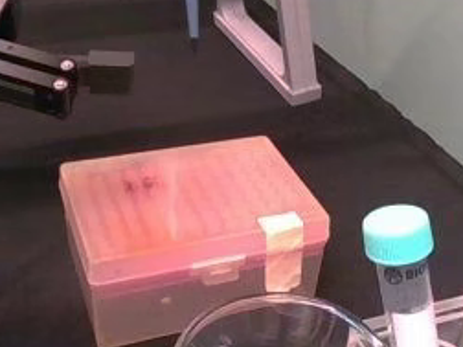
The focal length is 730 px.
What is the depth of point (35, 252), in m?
0.39
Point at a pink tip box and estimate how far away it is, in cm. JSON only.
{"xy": [180, 230], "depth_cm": 33.3}
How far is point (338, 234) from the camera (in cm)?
42.2
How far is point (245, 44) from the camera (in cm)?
60.6
